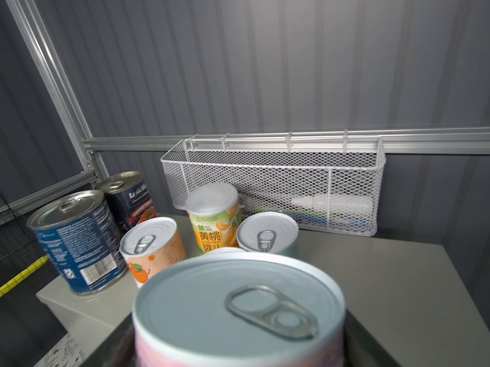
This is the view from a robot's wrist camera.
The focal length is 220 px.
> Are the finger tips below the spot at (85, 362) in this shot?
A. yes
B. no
B
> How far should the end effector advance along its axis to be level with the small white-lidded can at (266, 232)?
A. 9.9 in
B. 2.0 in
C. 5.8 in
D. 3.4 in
C
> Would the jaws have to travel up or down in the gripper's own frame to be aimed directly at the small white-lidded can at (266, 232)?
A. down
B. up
A
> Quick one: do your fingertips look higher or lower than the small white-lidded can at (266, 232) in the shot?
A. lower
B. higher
A
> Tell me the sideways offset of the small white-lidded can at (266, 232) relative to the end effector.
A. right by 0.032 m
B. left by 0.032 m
A
